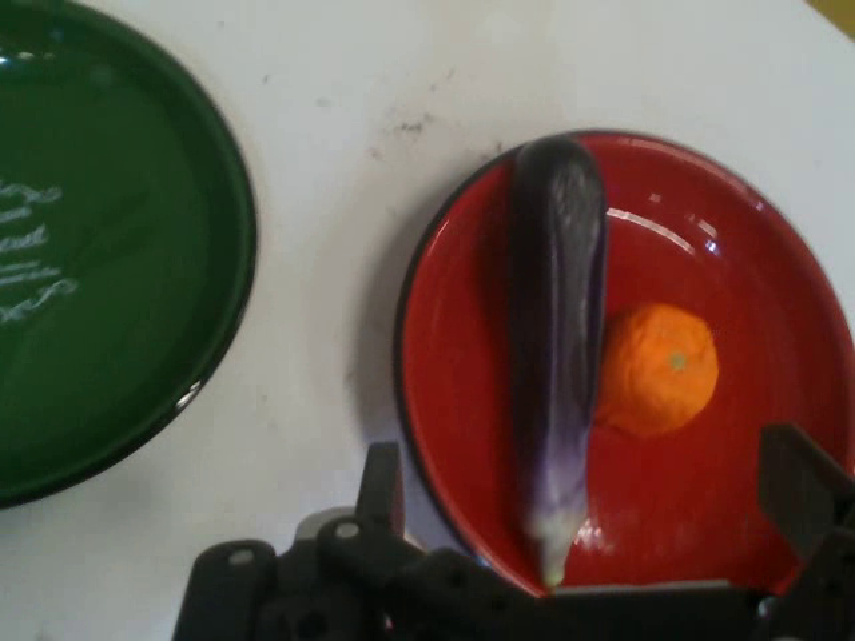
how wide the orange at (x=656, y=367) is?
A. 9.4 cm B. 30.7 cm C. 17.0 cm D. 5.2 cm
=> D
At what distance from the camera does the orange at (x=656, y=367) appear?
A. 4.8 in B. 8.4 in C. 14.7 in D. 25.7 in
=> C
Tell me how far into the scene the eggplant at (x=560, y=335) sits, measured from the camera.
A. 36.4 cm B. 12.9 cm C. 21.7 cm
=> A
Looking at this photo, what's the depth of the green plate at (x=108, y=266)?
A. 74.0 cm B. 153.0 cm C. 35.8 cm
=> C
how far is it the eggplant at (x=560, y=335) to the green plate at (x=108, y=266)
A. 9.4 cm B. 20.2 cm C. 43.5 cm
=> B
